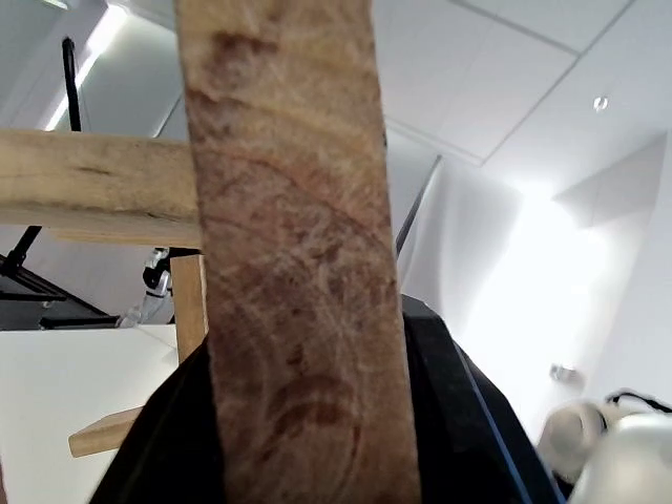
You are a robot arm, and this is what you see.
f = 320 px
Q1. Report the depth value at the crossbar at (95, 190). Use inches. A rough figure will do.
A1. 3 inches.

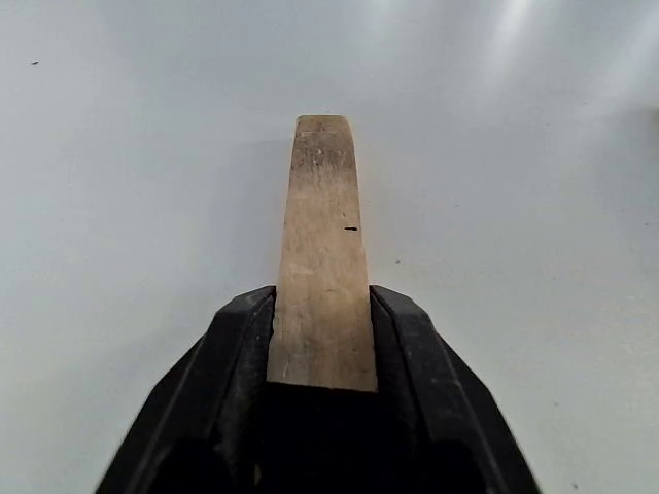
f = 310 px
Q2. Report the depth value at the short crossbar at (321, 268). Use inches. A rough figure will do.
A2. 4 inches.

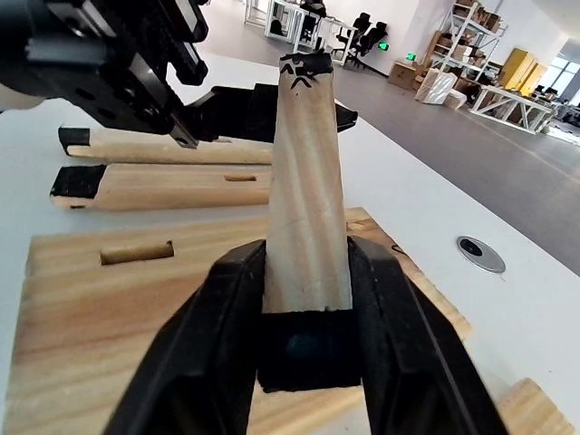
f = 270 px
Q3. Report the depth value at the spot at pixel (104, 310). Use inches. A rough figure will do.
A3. 5 inches.

